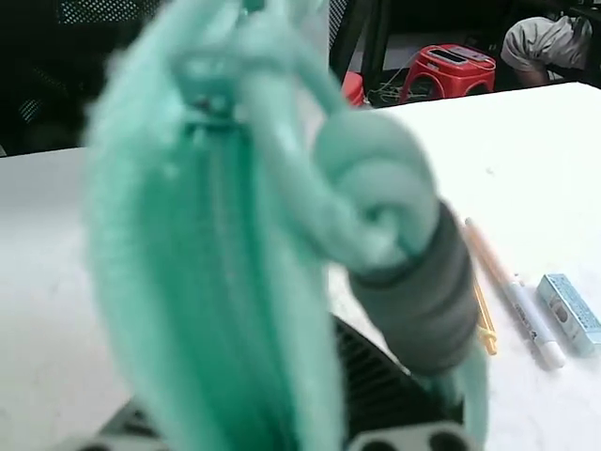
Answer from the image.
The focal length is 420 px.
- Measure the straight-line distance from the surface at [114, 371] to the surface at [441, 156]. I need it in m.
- About 0.363 m.
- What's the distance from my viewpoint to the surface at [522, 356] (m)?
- About 0.266 m.
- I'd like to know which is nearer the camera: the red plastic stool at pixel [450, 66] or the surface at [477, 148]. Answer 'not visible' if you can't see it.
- The surface at [477, 148].
